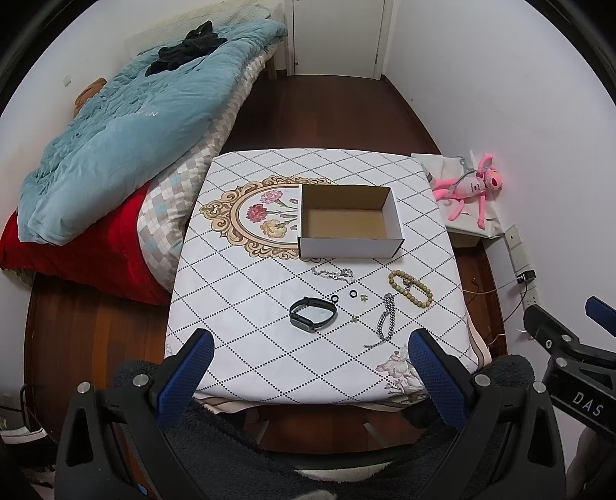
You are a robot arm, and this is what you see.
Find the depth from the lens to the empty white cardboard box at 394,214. 0.407 metres
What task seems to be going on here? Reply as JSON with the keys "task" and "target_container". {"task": "putting small accessories away", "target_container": "open box"}
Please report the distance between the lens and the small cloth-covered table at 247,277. 0.415 metres
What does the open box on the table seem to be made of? Thin cardboard
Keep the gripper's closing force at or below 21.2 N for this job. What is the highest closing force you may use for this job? The highest closing force I may use is 21.2 N.
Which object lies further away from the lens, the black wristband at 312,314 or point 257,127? Point 257,127
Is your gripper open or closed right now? My gripper is open.
